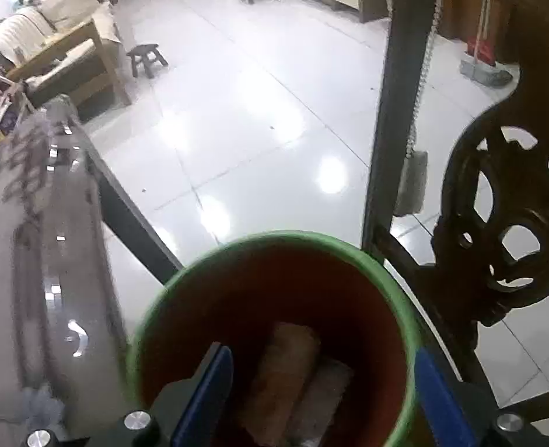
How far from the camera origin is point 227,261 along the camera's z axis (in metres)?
0.34

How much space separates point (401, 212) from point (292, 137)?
100.7 cm

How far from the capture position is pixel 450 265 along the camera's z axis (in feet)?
1.20

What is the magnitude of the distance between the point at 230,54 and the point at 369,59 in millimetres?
860

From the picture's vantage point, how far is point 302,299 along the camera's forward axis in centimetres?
38.8

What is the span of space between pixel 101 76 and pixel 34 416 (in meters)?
2.07

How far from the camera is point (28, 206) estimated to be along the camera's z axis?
0.34m

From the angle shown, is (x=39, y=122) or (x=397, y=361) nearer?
(x=397, y=361)

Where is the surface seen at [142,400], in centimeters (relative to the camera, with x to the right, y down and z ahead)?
(-11.0, 13.6, 24.7)

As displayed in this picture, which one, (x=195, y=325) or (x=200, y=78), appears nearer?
(x=195, y=325)

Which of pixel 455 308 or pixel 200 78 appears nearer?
pixel 455 308

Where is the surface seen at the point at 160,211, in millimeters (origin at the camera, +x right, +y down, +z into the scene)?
(-448, -52, 1354)

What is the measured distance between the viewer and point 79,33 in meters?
1.51

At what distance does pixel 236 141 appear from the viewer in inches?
59.44

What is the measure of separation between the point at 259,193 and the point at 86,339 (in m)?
1.08

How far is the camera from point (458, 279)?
0.36 meters

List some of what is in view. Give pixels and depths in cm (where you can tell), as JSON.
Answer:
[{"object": "bin", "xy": [380, 277], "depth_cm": 28.3}, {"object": "carved chair", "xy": [514, 231]}]

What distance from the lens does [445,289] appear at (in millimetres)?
385
